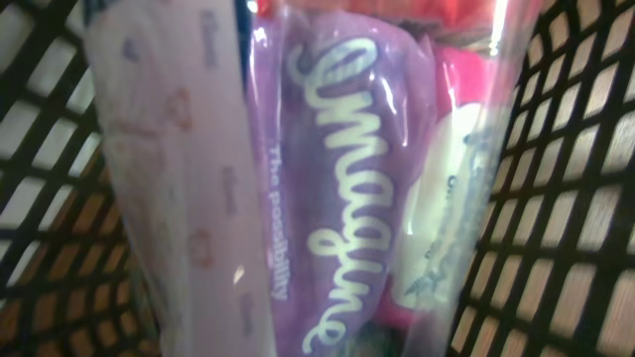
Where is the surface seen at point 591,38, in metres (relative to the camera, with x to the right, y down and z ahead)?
(0.162, -0.084, 0.189)

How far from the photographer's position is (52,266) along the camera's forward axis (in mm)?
202

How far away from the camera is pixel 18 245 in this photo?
7.27 inches

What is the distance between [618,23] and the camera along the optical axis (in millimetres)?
174

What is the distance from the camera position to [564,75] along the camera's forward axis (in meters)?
0.201

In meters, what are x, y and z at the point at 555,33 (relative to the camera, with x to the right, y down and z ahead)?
(0.163, -0.101, 0.219)

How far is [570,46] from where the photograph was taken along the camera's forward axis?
205 millimetres

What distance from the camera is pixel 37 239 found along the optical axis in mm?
193

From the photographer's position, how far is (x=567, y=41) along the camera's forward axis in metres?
0.209

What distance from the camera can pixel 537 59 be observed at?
0.233 metres

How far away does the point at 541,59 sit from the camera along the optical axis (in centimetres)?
22.8
